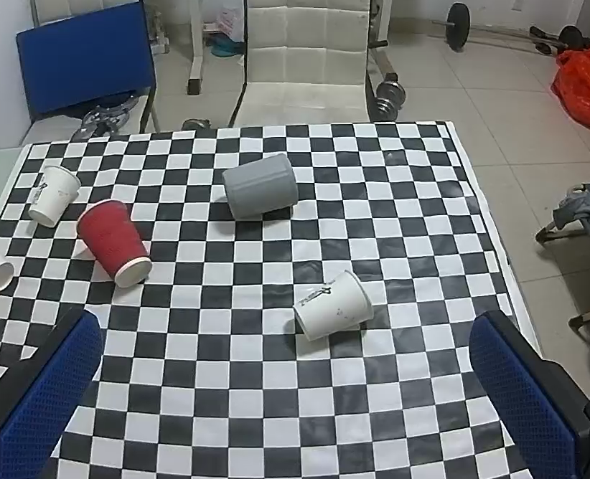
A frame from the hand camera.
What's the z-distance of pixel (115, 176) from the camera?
75.9 cm
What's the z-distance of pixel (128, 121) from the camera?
129.9 cm
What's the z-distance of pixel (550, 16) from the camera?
244.4 cm
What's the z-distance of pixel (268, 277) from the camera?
65.3 cm
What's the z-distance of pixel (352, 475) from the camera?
48.8 cm
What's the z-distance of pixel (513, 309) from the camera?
62.0 cm
